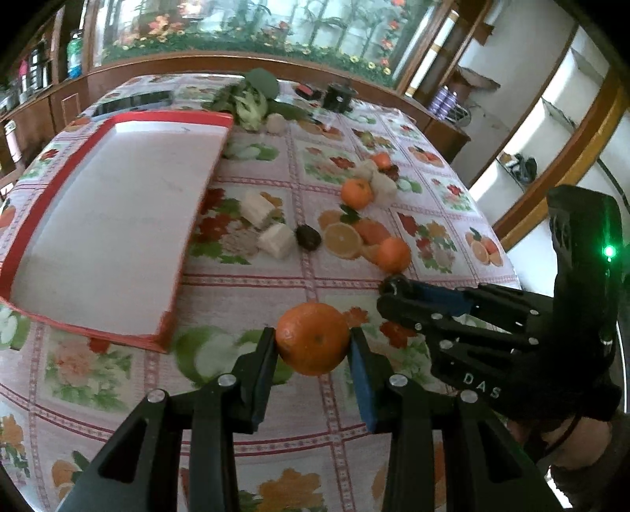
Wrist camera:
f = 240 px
Do you think the red-rimmed white tray at column 110, row 213 or the black pot at column 339, row 95 is closer to the camera?
Answer: the red-rimmed white tray
Between the point at column 302, row 263 and the point at column 434, row 81, which is further from where the shot was taken?
Answer: the point at column 434, row 81
Estimate depth: the point at column 195, row 351.
Answer: 145mm
Which of the point at column 152, row 138 and the point at column 329, row 366 is at the front, depth-wise?
Answer: the point at column 329, row 366
How far does the camera sit from the point at column 276, row 427?
Answer: 133mm
Guess how far the point at column 184, row 292 is from the lens.
Answer: 163mm
In the actual world, the red-rimmed white tray at column 110, row 213 is how far from the black pot at column 339, row 95?
Answer: 483mm
